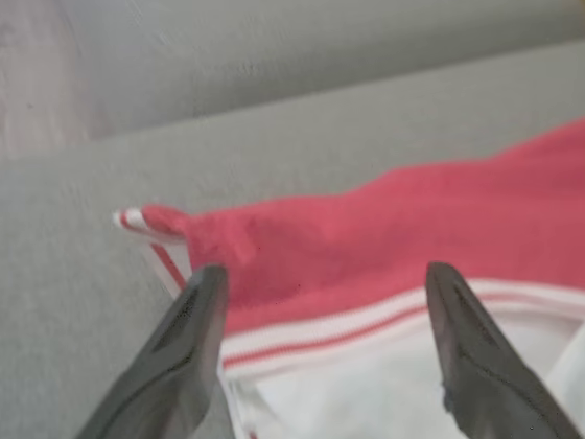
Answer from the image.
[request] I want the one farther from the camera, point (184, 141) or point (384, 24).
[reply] Point (384, 24).
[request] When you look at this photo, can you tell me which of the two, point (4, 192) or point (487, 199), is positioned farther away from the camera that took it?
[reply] Point (4, 192).
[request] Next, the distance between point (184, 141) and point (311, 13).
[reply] 10.3 inches.
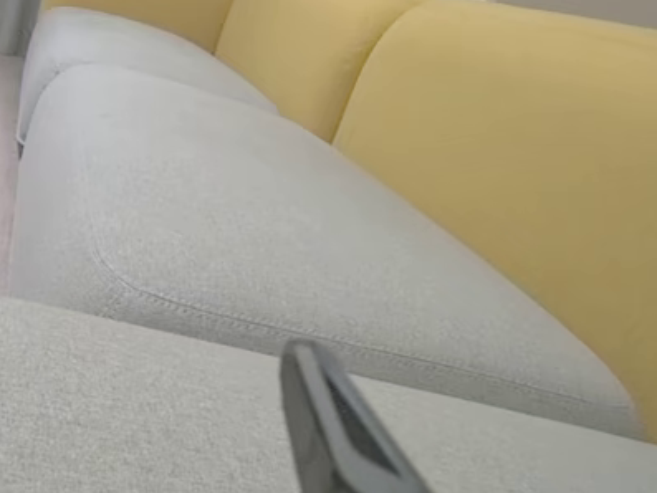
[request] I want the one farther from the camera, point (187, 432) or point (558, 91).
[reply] Point (558, 91).
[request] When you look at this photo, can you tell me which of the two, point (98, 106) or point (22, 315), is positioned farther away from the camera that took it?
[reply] Point (98, 106).
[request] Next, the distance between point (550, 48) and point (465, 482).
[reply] 37.2 inches.
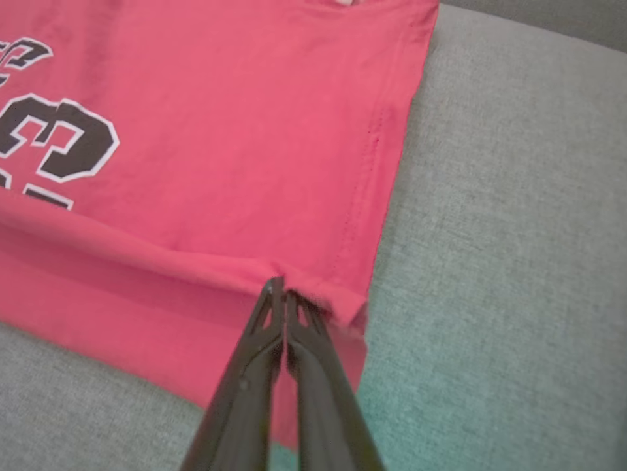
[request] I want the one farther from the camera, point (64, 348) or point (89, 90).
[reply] Point (89, 90).
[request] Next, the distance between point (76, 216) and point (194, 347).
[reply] 3.1 inches.
